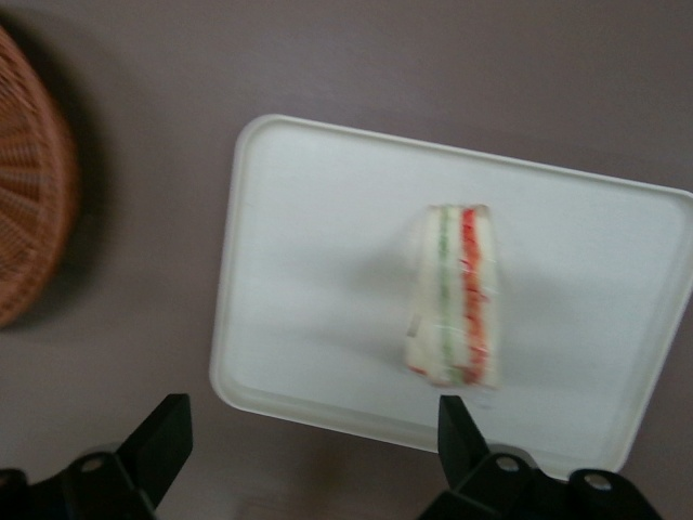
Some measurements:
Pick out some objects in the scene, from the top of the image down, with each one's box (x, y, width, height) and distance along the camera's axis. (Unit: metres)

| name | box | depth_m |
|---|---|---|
| brown wicker basket | [0, 28, 77, 299] | 0.362 |
| white plastic tray | [211, 116, 482, 361] | 0.378 |
| wrapped sandwich | [406, 206, 93, 182] | 0.290 |

